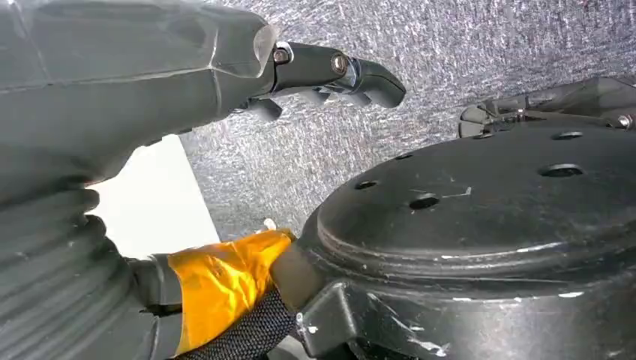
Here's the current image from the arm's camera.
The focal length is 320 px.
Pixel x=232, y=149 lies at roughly 125.0 centimeters from the camera.
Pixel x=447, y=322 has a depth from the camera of 6.4 centimeters.
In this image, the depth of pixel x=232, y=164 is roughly 128.7 centimeters.
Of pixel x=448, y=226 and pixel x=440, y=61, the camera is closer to pixel x=448, y=226.
